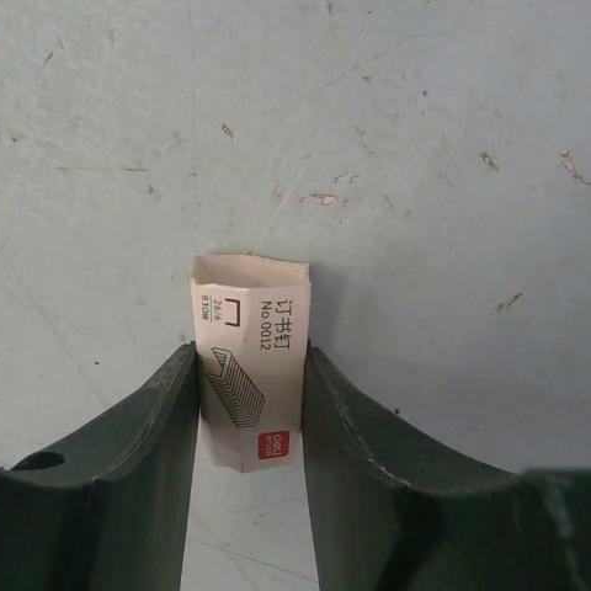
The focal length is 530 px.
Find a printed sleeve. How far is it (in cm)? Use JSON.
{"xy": [253, 357], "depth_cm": 12.9}
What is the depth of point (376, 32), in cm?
11.7
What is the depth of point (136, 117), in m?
0.13
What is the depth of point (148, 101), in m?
0.13
